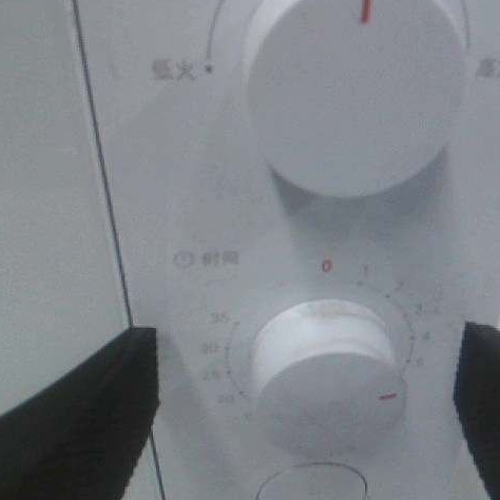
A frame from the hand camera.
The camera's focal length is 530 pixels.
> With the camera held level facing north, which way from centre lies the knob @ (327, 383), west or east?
East
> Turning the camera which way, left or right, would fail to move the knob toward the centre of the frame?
Left
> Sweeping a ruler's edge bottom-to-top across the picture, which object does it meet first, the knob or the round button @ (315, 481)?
The round button
